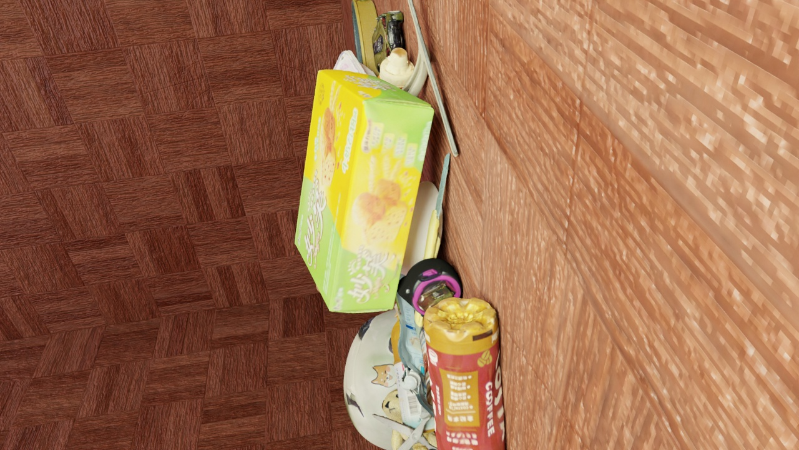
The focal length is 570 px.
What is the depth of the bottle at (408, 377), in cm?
84.8
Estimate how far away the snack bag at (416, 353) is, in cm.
74.5
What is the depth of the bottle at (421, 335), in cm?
67.8
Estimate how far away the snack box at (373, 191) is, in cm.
58.5
